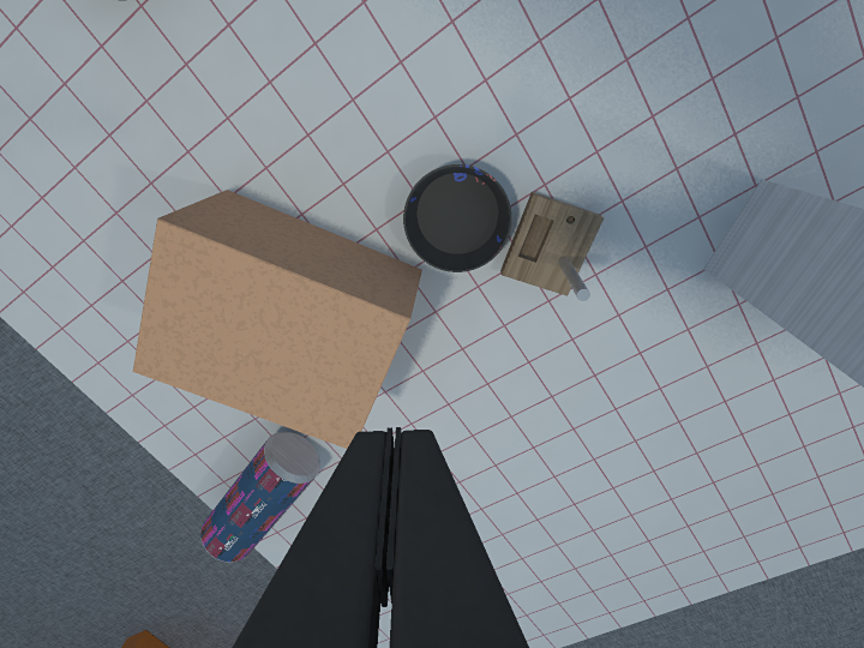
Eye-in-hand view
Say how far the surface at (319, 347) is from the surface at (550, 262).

~17 cm

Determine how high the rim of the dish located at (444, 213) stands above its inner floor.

~2 cm

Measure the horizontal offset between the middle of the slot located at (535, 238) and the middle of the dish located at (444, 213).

~6 cm

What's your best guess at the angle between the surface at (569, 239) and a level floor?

~0°

